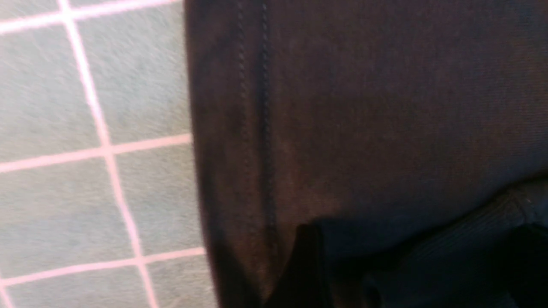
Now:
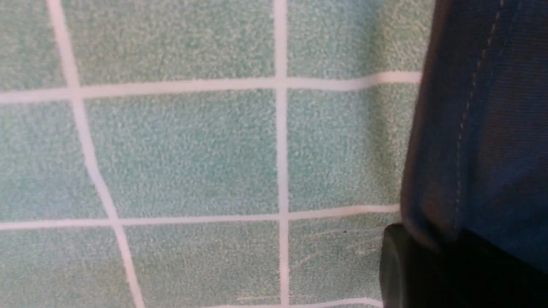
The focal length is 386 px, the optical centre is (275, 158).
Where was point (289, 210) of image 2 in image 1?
[144, 254]
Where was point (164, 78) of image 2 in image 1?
[19, 155]
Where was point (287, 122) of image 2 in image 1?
[121, 180]
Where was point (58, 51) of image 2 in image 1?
out of view
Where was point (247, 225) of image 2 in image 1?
[114, 272]
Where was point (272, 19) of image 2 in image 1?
[86, 104]
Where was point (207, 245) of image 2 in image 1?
[86, 293]
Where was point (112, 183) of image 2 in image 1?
out of view
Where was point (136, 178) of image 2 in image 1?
[15, 237]
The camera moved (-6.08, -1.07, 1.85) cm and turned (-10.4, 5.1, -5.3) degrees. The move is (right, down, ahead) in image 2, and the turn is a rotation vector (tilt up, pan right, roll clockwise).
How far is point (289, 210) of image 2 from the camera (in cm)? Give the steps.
Match in image 1: (144, 254)
Lens distortion: small
Without the rotation = (144, 254) rotated by (10.4, -5.1, 5.3) degrees = (103, 170)
Shift in x = 103 - 289 = -186 px
Pixels from centre = 103 - 275 = -172 px
Depth = (focal length * move right - pixels from centre * move ahead) / shift = (386 * (-6.08) - (-172) * 1.85) / (-186) = (-2346.88 - (-318.2)) / (-186) = -2028.68 / (-186) = 10.9 cm
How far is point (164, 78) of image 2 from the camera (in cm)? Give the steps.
Match in image 1: (19, 155)
Lens distortion: small
Without the rotation = (19, 155) rotated by (10.4, -5.1, 5.3) degrees = (-36, 54)
Shift in x = -36 - 164 = -200 px
Pixels from centre = -36 - 275 = -311 px
Depth = (focal length * move right - pixels from centre * move ahead) / shift = (386 * (-6.08) - (-311) * 1.85) / (-200) = (-2346.88 - (-575.35)) / (-200) = -1771.53 / (-200) = 8.9 cm
